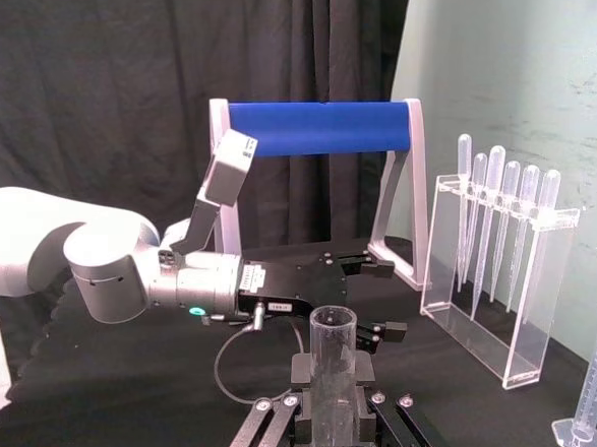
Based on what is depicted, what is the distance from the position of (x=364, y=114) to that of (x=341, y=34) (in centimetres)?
35.7

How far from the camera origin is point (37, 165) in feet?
3.620

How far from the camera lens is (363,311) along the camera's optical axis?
0.552 m

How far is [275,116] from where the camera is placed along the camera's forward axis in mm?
526

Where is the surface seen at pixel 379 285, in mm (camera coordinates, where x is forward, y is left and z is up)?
(622, -127, -98)

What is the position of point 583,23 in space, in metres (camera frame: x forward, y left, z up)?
(0.693, -0.504, 0.354)

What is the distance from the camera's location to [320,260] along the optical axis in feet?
1.301

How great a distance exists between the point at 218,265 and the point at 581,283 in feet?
2.365

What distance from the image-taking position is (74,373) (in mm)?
436

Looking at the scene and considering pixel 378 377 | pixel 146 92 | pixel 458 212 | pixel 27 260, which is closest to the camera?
pixel 27 260

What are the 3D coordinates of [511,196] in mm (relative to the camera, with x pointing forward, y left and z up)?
(407, -219, 28)

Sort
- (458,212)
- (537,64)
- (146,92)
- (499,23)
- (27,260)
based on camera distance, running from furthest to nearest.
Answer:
(146,92)
(499,23)
(537,64)
(458,212)
(27,260)

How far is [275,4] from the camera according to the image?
1021 millimetres

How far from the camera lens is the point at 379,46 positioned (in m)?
0.869

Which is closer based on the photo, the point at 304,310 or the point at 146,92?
the point at 304,310

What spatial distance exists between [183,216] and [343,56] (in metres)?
0.672

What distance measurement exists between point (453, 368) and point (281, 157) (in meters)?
0.749

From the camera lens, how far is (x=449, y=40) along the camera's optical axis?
1.063 meters

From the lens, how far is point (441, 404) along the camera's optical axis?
1.279 ft

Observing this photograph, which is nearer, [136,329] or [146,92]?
[136,329]

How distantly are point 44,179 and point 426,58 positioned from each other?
1.146 metres

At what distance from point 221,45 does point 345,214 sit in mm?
595

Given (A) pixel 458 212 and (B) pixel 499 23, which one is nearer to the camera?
(A) pixel 458 212
